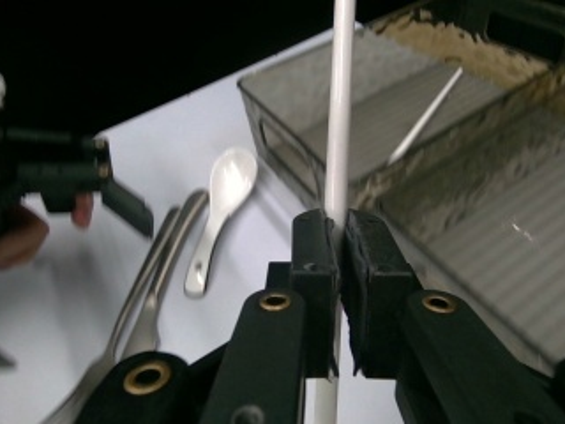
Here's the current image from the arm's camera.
Going straight from the white spoon located at (225,202) to the long white chopstick located at (341,106) covers 22.9cm.
The camera's distance to the long white chopstick located at (341,106) comes out to 11.2cm.
Measured point to point, the point at (286,129) and the point at (255,302) are 20.5cm apart.
The depth of the white spoon located at (225,202) is 33.0cm.
From where the picture was taken, the point at (138,181) is about 37.7cm away.
